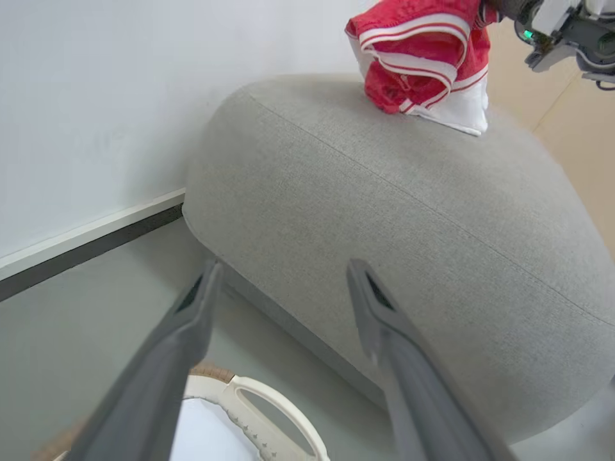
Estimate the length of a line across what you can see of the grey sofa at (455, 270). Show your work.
Physical size ~ 52.8 cm
Edge pixels: (235, 92), (601, 388)
Size in the image = sqrt((601 - 235)**2 + (388 - 92)**2) = 471 px
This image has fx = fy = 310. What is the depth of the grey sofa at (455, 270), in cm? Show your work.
Distance = focal length * physical size / size in the image = 310 * 52.8 / 471 = 34.8 cm
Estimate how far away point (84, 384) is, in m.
0.386
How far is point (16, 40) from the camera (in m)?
0.277
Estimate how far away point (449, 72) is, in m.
0.362
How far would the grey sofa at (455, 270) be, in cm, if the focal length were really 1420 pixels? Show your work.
Distance = focal length * physical size / size in the image = 1420 * 52.8 / 471 = 159.2 cm
